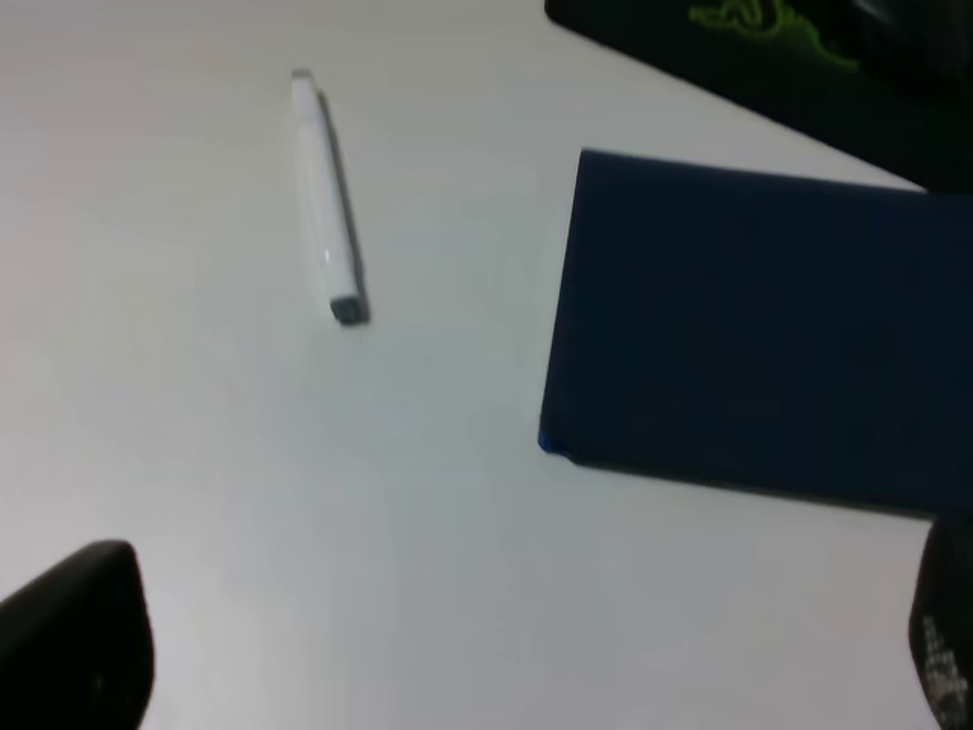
[request] Which way to the pen at pixel (327,199) from the tool tip, left or right?
[reply] left
[request] The notebook at pixel (760,336), left or right of the fingertips, and how much (centimetres)?
[reply] right 11.3
[request] How far forward is the pen at pixel (327,199), measured from the fingertips along where the gripper points (centimetres)? Leave out the unit.
[reply] 32.1
